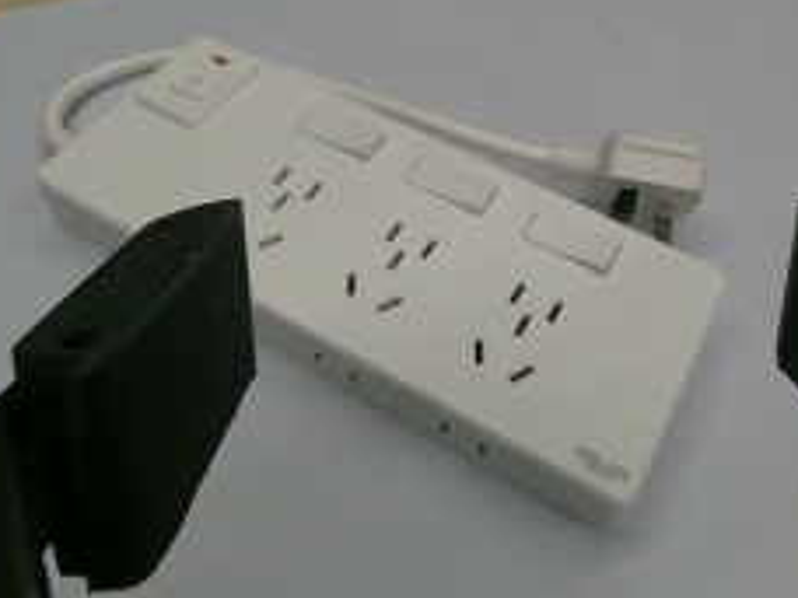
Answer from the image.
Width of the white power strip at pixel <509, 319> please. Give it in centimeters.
8.8
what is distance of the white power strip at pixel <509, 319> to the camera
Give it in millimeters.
226
